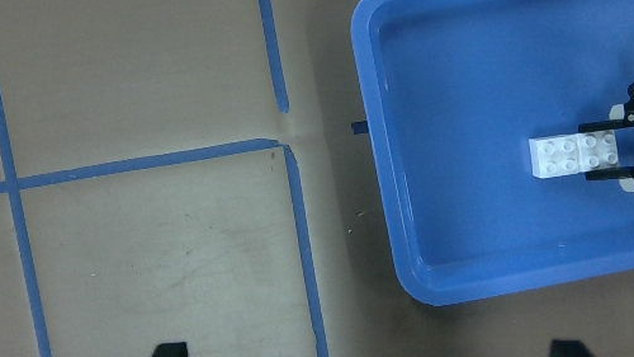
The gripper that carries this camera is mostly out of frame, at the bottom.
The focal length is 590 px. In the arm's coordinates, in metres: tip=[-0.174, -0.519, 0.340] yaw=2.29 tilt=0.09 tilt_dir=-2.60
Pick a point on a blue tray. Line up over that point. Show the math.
Blue tray: pixel (485, 57)
Going straight down, the gripper lands at: (338, 192)
Error right in the picture ≈ 0.128 m
Error up in the picture ≈ 0.113 m
Picture right, in the arm's axes = (cos(yaw), sin(yaw)) = (cos(2.29), sin(2.29)) = (-0.659, 0.752)
Picture up, in the arm's axes = (-sin(yaw), cos(yaw)) = (-0.752, -0.659)
Move = error right × picture right + error up × picture up = 0.128 × (-0.659, 0.752) + 0.113 × (-0.752, -0.659) = (-0.169, 0.022) m
Goal = tip + move = (-0.174, -0.519) + (-0.169, 0.022) = (-0.343, -0.497) m
Distance to move = √((-0.169)² + 0.022²) = 0.170 m
Lined up to begin with (within 0.02 m)? 0.170 ≥ 0.02, so no
